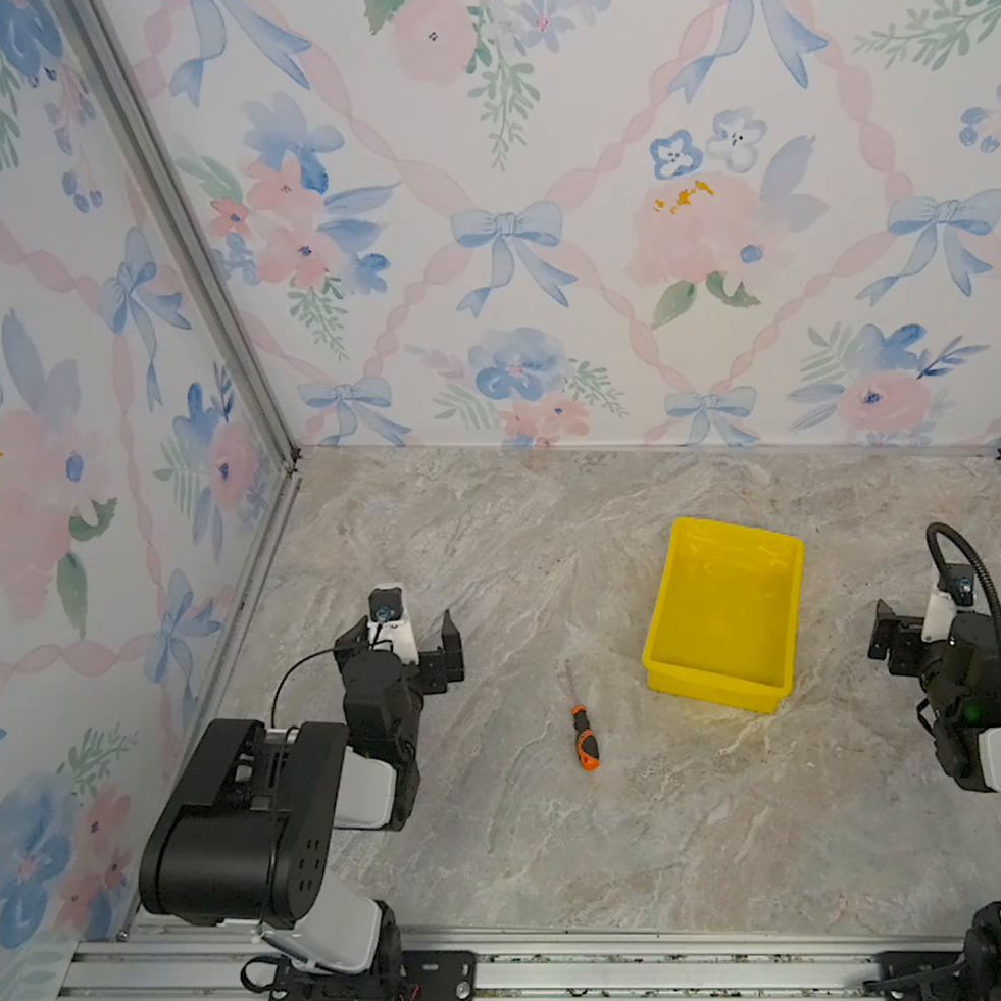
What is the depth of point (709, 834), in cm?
85.9
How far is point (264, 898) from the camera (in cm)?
44.8
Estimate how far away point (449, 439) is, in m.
1.25
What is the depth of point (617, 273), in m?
1.03
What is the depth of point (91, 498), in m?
0.79
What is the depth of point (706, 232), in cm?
97.7
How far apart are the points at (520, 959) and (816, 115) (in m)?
0.98
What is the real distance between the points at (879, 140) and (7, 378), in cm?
92.9
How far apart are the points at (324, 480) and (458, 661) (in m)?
0.47
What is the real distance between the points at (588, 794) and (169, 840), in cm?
50.5
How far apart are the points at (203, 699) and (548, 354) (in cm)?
66.8
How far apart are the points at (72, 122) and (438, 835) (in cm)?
84.1
